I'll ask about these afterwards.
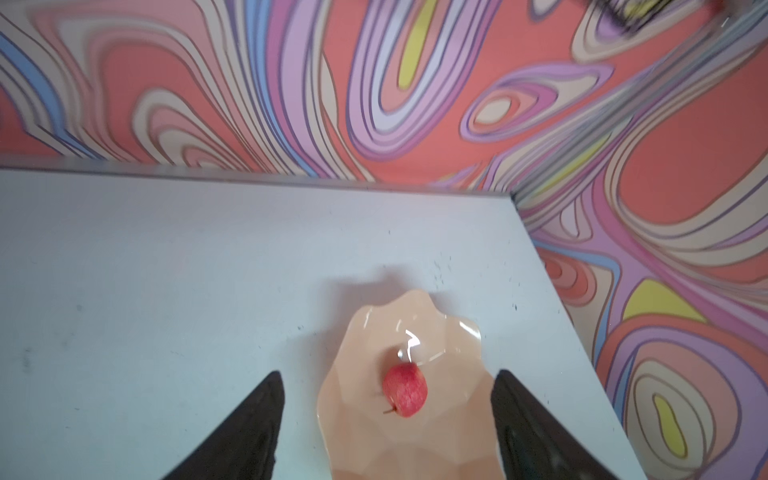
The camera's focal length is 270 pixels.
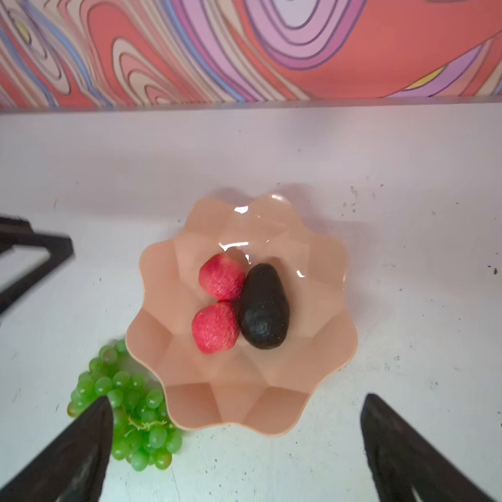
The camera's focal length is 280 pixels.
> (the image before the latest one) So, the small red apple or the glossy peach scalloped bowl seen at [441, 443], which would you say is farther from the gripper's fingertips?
the glossy peach scalloped bowl
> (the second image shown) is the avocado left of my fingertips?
no
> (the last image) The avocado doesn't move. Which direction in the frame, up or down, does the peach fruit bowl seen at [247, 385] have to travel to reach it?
up
